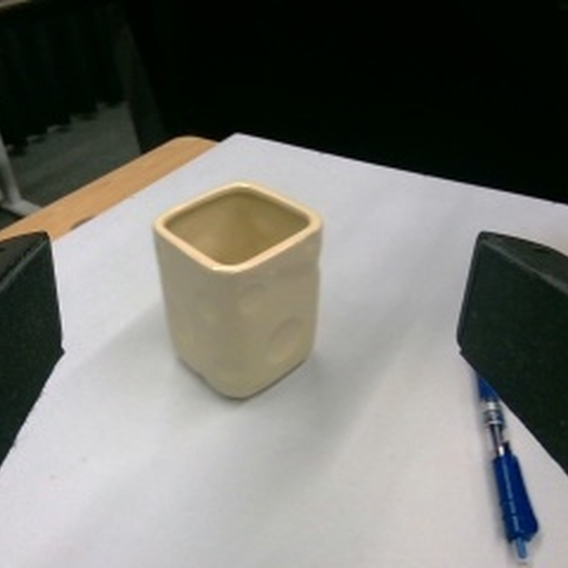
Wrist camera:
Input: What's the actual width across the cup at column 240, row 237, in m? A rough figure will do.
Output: 0.10 m
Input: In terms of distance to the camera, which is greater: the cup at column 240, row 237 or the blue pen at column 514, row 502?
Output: the cup
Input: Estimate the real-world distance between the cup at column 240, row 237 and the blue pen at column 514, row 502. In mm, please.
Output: 218 mm
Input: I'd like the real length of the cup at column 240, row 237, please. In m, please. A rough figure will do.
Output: 0.14 m
